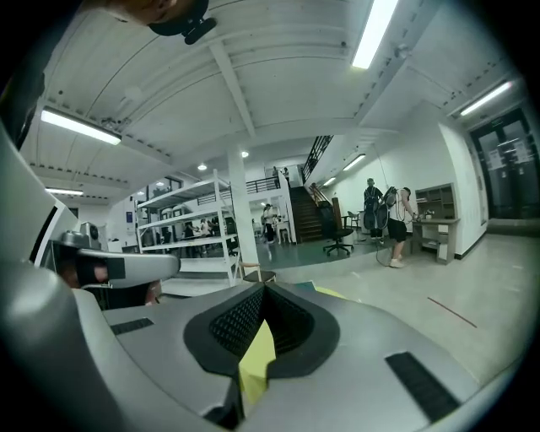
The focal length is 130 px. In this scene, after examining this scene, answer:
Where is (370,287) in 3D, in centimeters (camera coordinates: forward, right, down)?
(134.9, 140.8, 95.0)

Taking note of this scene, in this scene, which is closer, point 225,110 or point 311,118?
point 225,110

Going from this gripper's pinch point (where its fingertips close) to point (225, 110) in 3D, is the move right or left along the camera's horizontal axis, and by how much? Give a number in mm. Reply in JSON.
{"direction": "left", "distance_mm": 602}

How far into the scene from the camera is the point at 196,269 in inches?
61.92

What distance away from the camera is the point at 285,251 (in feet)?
10.152

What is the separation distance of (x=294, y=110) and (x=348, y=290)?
277.6 centimetres

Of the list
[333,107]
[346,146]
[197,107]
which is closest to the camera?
[197,107]

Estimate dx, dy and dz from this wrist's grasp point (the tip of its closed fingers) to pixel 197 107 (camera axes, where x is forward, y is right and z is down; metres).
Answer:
(1.133, -0.945, -1.528)

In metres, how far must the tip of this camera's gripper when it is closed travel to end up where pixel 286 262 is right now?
2.316

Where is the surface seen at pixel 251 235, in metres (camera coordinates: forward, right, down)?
(2.053, -0.274, 0.285)

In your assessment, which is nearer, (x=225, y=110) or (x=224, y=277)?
(x=225, y=110)

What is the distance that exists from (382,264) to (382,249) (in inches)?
10.88

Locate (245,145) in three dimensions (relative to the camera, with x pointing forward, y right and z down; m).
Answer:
(2.051, -0.400, -1.288)

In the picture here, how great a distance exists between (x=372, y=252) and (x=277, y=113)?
9.246ft

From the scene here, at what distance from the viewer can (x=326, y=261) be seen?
77.56 inches

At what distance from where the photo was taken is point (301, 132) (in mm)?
1922

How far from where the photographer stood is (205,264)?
5.796 ft

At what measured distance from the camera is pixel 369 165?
9.755 feet

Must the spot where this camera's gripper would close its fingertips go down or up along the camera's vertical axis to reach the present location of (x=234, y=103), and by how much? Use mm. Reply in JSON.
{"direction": "up", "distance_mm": 1602}

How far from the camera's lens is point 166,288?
1680mm

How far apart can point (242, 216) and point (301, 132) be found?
1770 mm

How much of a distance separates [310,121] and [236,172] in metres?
1.576

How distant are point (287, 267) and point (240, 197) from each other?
4.652 feet

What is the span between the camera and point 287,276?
2.011 meters

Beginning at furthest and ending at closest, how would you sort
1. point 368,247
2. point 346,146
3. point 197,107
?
point 346,146 > point 368,247 > point 197,107

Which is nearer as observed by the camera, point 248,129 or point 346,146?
point 248,129

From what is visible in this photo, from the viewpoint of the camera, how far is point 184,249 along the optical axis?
13.867ft
